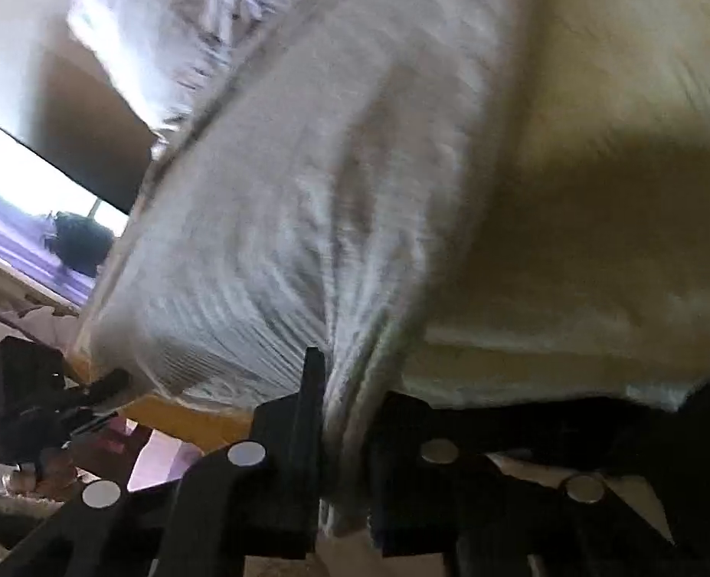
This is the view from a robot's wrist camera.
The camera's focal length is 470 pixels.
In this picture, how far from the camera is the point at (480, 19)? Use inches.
Around 4.1 inches.
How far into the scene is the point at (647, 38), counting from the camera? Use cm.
Close to 6.8 centimeters.
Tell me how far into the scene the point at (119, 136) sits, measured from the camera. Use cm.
Around 106.1 centimeters.
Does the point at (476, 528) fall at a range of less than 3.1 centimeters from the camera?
No
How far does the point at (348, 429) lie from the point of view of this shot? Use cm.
Around 9.3 centimeters.
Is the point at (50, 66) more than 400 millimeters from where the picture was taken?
Yes
